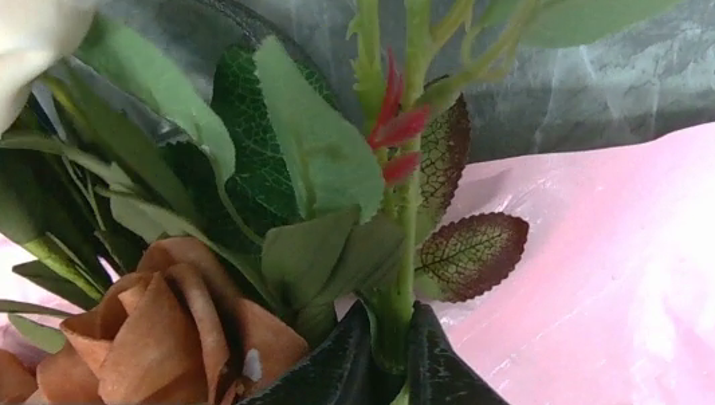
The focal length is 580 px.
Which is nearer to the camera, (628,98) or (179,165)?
(179,165)

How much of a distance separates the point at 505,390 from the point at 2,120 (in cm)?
15.1

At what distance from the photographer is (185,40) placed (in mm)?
144

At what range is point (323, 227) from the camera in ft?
0.382

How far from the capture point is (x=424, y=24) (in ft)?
0.413

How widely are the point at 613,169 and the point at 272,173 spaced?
0.317ft

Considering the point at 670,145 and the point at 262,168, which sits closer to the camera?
the point at 262,168

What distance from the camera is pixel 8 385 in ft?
0.500

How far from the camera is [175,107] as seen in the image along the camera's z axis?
0.406ft

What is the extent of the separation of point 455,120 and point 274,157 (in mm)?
42

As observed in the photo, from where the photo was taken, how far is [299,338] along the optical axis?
12.1cm

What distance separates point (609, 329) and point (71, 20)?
6.50 inches

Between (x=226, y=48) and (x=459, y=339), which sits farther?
(x=459, y=339)

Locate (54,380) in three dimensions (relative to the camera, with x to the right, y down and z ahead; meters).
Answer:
(-0.065, 0.038, 0.129)

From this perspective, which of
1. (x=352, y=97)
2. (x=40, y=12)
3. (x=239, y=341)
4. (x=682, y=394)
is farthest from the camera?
(x=682, y=394)

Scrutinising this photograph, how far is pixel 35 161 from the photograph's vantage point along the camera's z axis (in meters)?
0.134

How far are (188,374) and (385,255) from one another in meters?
0.046

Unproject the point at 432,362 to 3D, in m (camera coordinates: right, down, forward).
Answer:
(0.013, 0.027, 0.096)

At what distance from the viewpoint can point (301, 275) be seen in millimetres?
122

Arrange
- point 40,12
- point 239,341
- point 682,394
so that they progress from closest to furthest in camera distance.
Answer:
1. point 40,12
2. point 239,341
3. point 682,394

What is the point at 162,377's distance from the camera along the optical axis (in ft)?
0.374

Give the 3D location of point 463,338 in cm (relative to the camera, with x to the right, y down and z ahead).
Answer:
(3.2, 4.1, 17.0)
